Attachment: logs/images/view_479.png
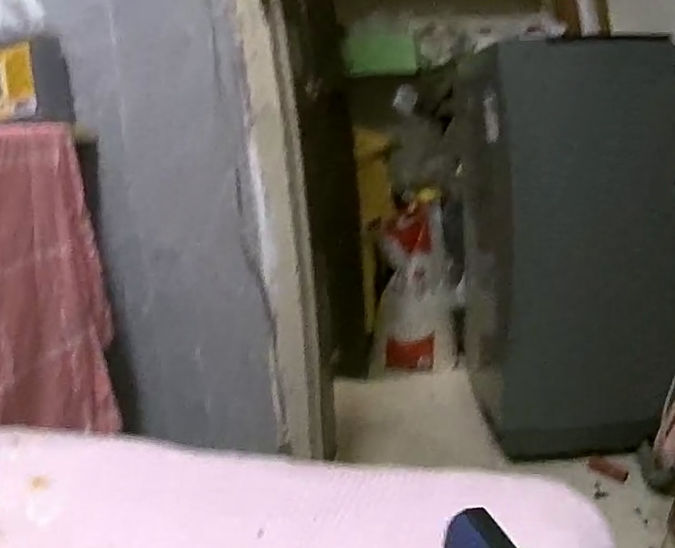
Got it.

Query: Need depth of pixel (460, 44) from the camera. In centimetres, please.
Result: about 171.6 cm
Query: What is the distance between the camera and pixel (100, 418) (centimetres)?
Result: about 61.9 cm
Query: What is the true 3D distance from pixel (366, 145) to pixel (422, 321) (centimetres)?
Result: about 52.2 cm
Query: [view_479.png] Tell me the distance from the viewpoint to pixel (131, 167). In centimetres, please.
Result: about 68.7 cm
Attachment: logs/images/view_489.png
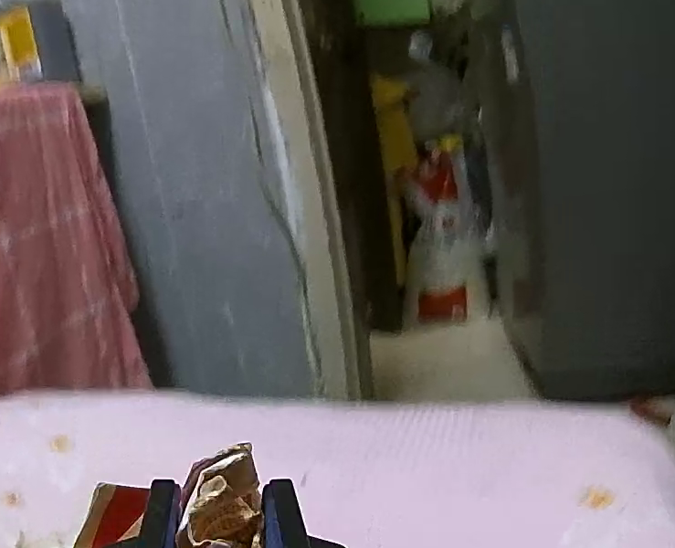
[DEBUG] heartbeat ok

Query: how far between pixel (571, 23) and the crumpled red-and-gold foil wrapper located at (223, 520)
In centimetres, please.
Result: about 101.7 cm
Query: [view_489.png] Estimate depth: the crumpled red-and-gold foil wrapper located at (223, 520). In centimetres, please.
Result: about 10.7 cm
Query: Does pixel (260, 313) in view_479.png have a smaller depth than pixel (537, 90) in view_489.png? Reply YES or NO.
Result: YES
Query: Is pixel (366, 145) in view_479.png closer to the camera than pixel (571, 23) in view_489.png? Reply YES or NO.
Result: NO
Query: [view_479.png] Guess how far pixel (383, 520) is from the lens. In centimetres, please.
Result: about 25.9 cm
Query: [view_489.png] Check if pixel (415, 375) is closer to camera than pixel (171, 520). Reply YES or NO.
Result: NO
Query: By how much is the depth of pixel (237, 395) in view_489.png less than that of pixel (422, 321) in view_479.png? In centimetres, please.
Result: 84.7 cm
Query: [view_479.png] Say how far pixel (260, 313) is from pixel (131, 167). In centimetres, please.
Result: about 25.5 cm
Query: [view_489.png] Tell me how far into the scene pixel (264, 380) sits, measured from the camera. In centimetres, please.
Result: about 75.9 cm
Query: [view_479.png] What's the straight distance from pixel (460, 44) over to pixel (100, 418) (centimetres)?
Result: about 160.5 cm
